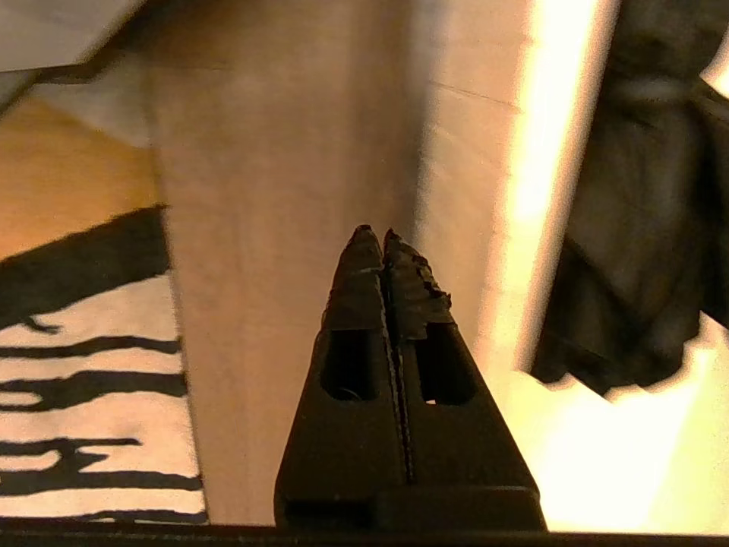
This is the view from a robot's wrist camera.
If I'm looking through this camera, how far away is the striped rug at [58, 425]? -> 67.8 cm, roughly.
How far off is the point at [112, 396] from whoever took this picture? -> 66.7 cm.
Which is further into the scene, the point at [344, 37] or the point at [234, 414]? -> The point at [234, 414], by depth.
